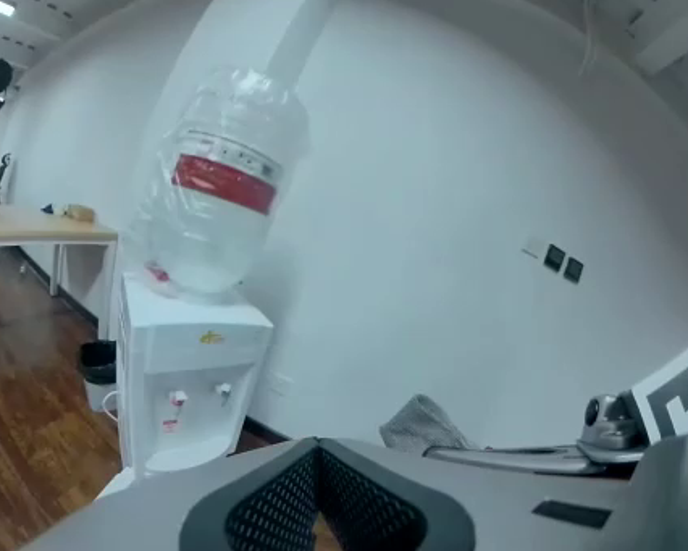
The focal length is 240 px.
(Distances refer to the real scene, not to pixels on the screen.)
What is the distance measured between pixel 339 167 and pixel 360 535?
1.054 metres

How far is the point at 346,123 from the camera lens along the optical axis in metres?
0.953

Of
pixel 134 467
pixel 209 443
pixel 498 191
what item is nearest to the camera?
pixel 134 467

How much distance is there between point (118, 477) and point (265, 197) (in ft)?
2.353

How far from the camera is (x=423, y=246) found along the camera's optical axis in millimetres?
941

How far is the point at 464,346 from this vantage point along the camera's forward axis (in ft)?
3.032

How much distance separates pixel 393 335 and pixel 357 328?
0.149 metres

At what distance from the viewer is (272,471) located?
0.064m

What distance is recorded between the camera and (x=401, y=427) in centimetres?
15.9

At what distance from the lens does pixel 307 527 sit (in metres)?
0.069

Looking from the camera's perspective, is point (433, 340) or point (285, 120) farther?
point (433, 340)

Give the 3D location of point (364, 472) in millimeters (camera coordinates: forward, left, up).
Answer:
(65, -8, -65)

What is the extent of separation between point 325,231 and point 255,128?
619mm

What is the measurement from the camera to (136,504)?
1.32 inches

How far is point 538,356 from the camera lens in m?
0.870

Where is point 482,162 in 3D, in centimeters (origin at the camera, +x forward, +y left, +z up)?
(89.9, -55.3, 46.5)

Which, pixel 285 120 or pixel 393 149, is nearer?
pixel 285 120
